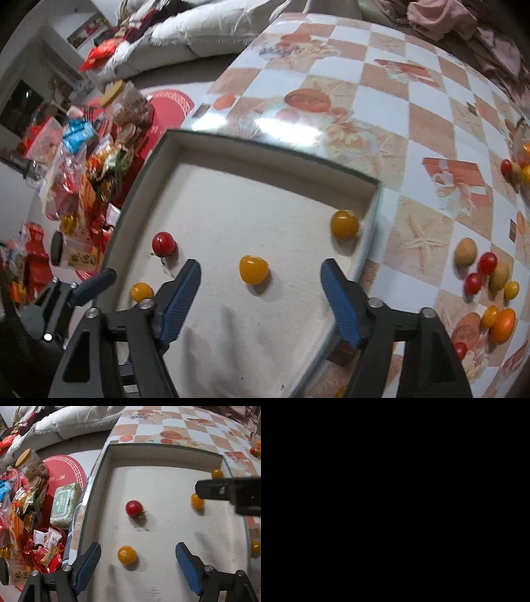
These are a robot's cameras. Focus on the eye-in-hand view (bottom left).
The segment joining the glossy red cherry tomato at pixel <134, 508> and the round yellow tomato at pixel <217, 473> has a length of 6 inches.
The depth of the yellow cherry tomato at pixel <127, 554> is 5 inches.
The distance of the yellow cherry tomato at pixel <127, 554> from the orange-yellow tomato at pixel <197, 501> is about 4 inches.
